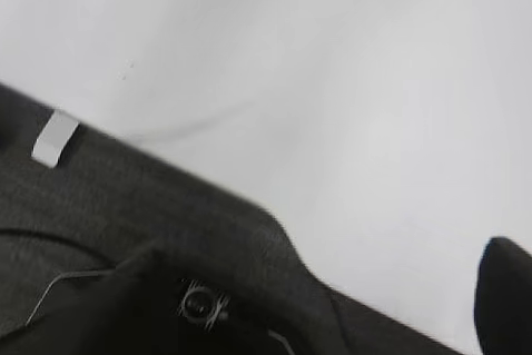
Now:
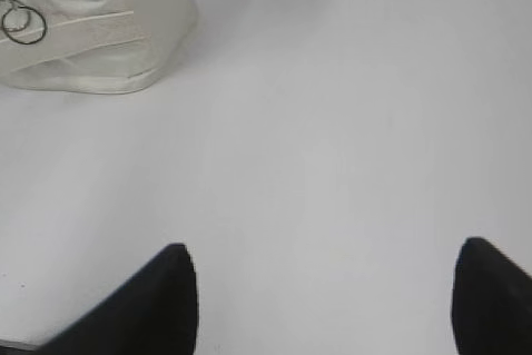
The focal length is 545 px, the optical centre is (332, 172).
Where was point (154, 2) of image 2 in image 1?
out of view
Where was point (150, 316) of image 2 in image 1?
on the gripper
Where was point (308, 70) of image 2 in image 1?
out of view
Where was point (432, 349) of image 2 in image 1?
hidden
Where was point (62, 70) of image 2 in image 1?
out of view
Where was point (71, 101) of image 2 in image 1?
out of view
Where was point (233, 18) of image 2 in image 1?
out of view
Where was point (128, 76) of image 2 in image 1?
out of view
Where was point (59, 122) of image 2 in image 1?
out of view
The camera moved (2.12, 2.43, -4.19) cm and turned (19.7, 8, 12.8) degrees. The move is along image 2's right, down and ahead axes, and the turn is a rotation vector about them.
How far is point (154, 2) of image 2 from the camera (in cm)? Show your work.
In image 1: out of view, so can't triangulate
Depth by eye ≈ 38.9 cm
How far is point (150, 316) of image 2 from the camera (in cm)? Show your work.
In image 1: it moves with the camera, so can't triangulate
Depth by eye ≈ 9.2 cm
